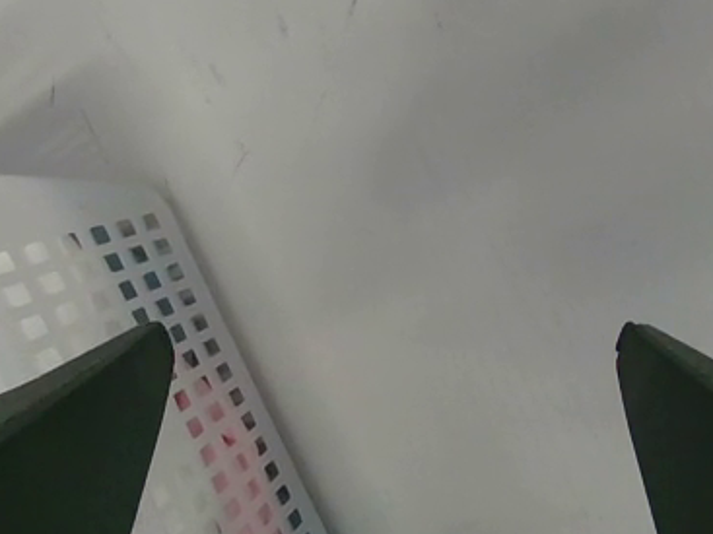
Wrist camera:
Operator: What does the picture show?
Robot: Between two dark gripper fingers is a plain pale surface with a few scuff marks, with part of a white perforated basket at the left.
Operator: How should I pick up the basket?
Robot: Grip it by its rim.
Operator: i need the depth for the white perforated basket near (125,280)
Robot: About 26.6 centimeters.
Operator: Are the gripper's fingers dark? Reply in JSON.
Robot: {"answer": "yes"}
